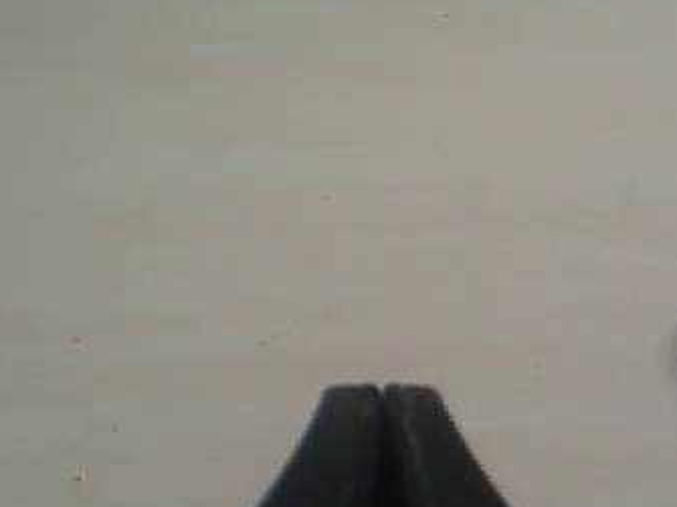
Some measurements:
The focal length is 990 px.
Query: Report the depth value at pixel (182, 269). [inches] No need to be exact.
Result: Looks like 16 in.
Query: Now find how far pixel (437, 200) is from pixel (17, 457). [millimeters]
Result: Estimated: 210 mm.
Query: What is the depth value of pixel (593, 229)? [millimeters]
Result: It's 438 mm away.
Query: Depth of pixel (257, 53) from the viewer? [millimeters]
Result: The camera is 567 mm from pixel (257, 53).
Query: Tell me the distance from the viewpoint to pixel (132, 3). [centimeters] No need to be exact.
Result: That's 62 cm.
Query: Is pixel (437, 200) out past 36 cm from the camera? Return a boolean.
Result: true
